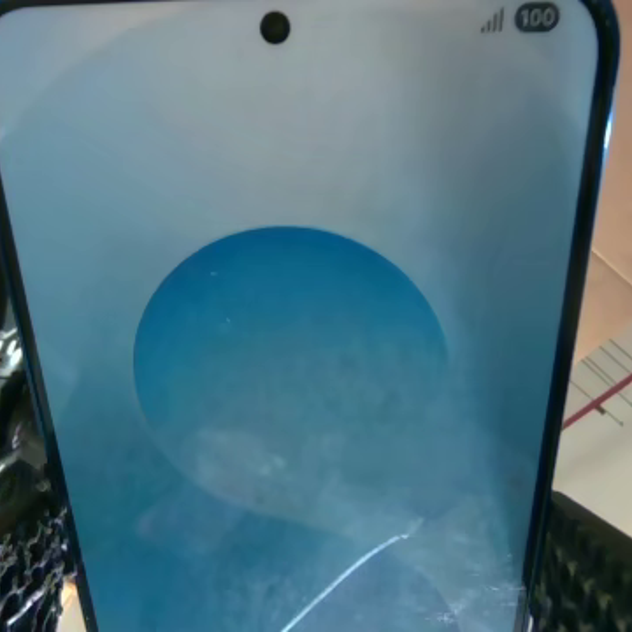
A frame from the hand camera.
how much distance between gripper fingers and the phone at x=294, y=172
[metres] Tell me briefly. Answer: About 0.057m straight-line.
